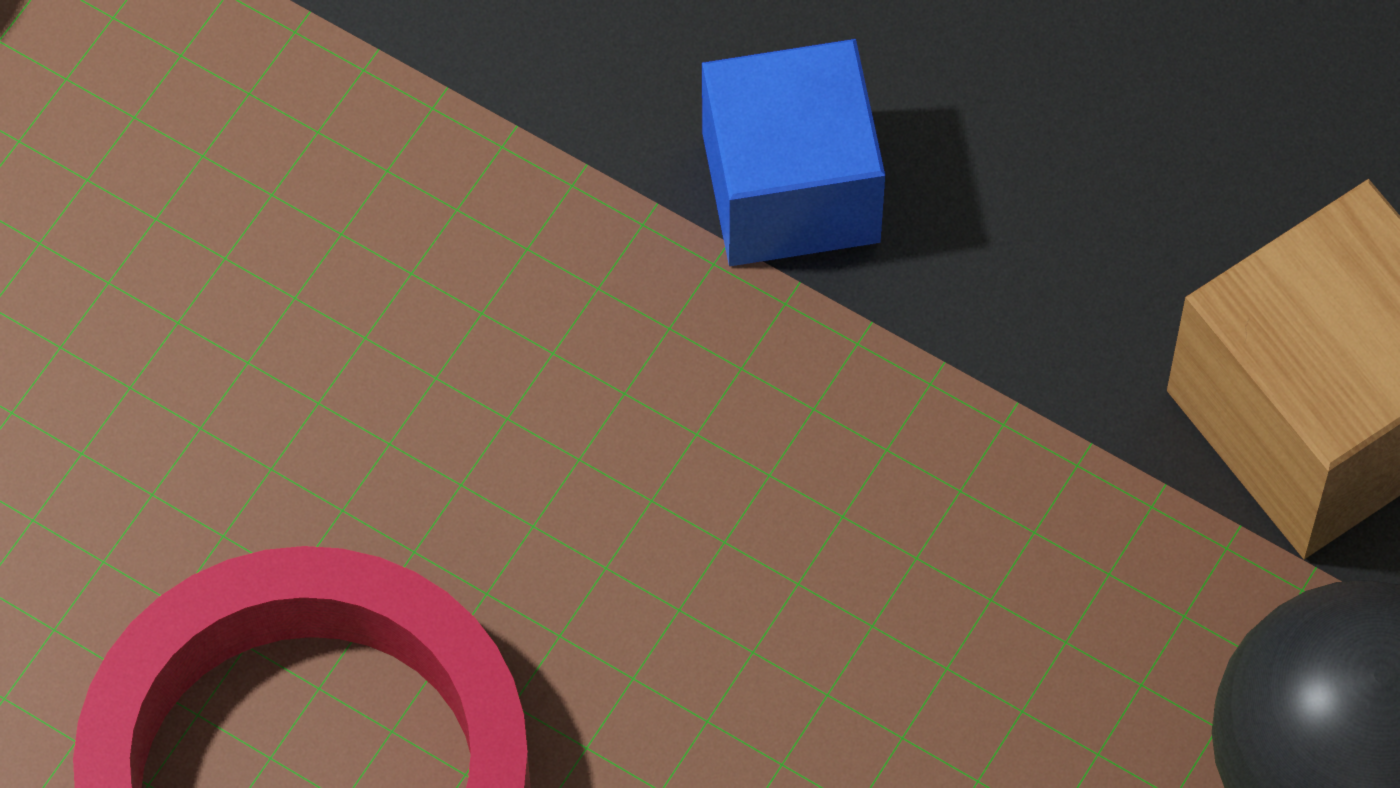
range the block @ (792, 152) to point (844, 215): 2.3cm
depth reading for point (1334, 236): 113.6cm
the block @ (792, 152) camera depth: 116.3cm
